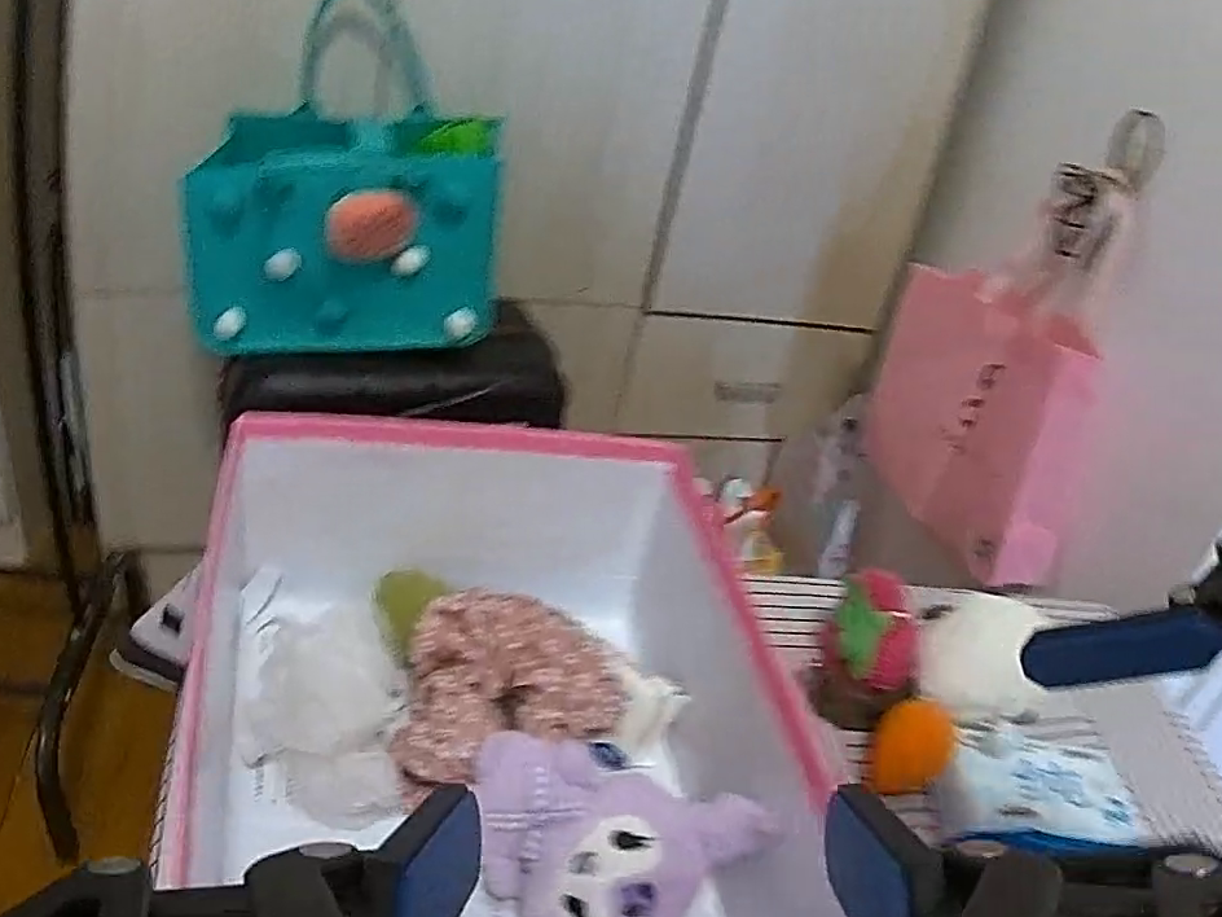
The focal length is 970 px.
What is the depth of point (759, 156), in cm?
108.7
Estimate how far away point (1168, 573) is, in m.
0.80
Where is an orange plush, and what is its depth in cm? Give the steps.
Position in the image: (914, 740)
Endpoints: (898, 794), (926, 701)
Size in pixels = sqrt((926 - 898)^2 + (794 - 701)^2) = 97 px
Physical size: about 4.8 cm
Depth = focal length * physical size / size in pixels = 970 * 4.8 / 97 = 48.0 cm
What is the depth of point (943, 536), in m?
1.03
